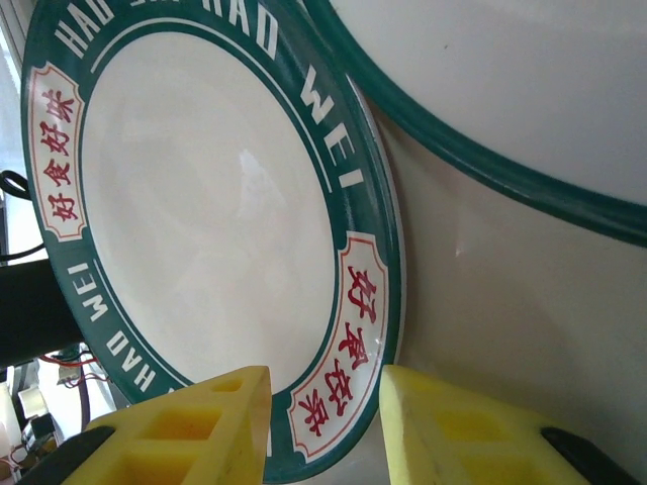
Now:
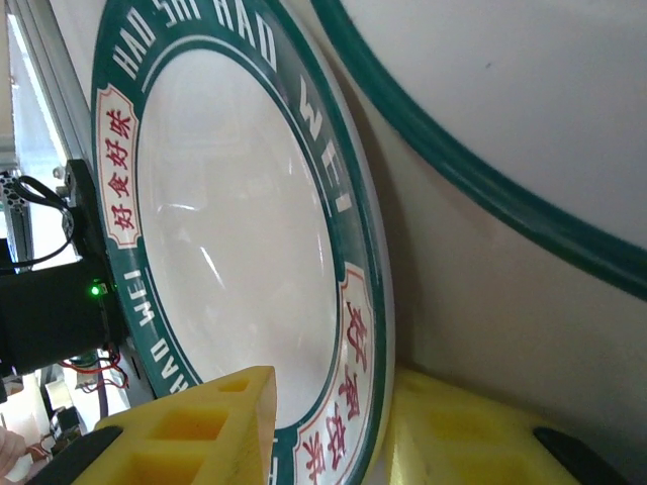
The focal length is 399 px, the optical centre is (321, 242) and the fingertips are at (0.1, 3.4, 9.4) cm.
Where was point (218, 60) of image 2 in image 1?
[198, 44]
